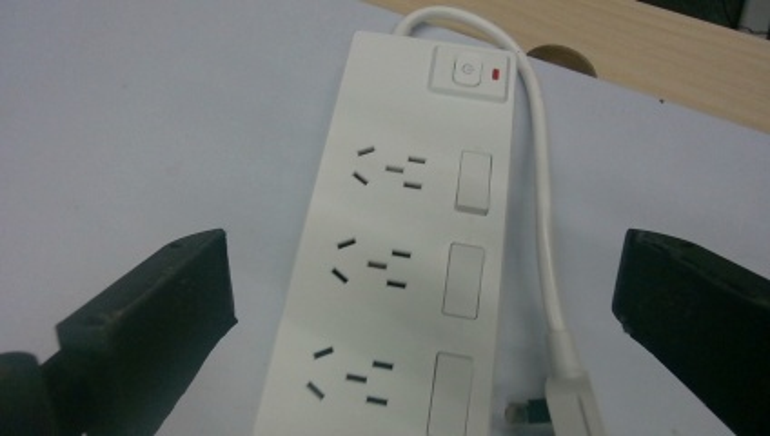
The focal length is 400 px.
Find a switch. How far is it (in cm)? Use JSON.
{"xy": [471, 204], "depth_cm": 16.9}
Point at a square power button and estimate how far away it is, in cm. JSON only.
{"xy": [469, 71], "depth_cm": 19.2}
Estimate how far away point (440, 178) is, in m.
0.17
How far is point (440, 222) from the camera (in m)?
0.17
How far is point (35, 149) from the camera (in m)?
0.21
